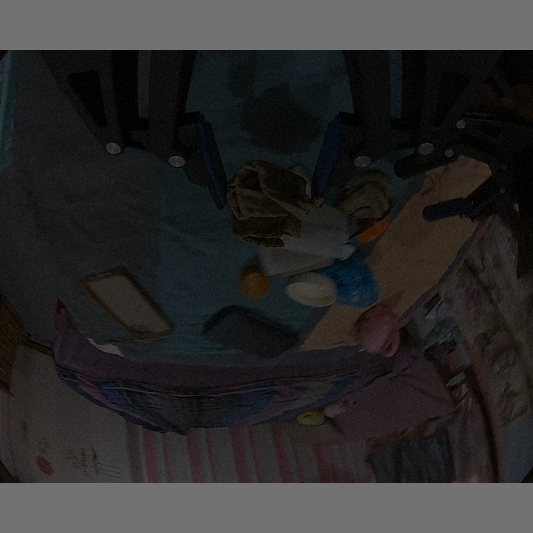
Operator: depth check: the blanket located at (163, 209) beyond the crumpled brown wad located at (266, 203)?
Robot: yes
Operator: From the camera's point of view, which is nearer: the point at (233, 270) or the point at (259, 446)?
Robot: point at (233, 270)
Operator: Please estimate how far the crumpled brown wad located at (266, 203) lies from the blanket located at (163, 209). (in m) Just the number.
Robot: 0.110
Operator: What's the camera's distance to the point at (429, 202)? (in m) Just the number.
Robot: 0.210
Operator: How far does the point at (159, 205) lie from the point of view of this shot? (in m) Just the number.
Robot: 0.174
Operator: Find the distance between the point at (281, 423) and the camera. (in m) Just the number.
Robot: 2.270
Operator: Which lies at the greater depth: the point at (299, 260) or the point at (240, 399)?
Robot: point at (240, 399)
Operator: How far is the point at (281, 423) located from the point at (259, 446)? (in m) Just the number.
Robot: 0.433
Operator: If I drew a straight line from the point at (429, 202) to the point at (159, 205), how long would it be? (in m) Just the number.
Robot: 0.295
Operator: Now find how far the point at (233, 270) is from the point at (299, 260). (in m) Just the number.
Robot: 0.084
